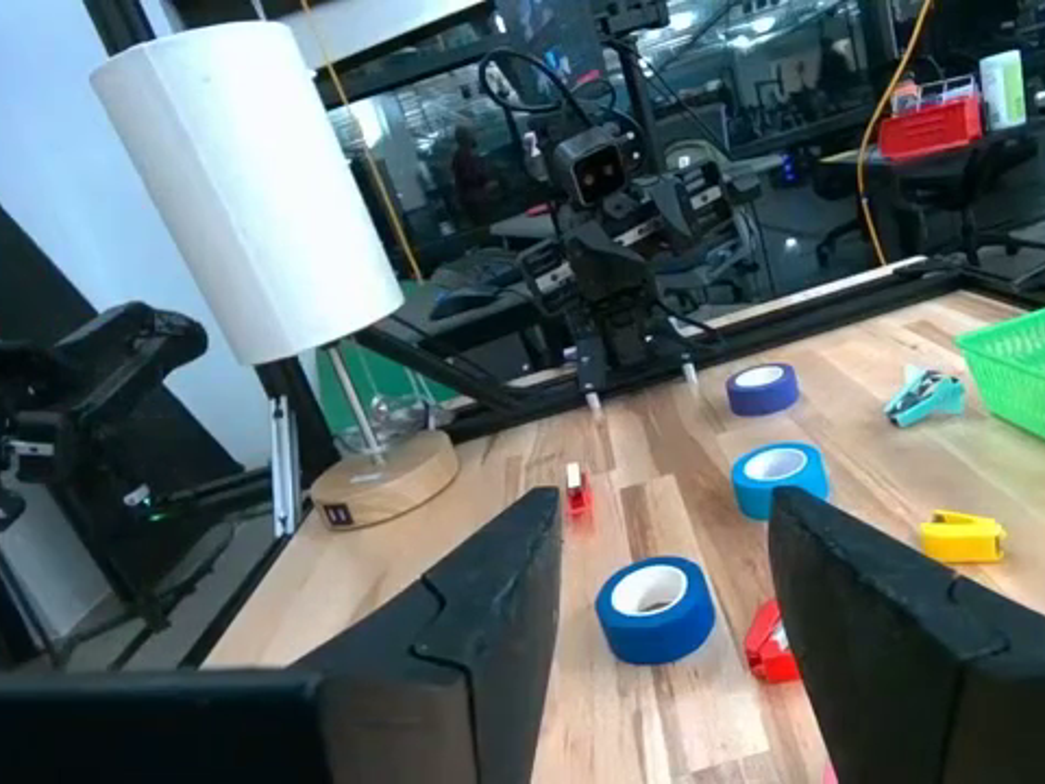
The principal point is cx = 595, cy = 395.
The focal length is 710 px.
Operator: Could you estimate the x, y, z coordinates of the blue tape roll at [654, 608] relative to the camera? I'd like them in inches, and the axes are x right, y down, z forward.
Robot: (1.0, 4.7, 15.2)
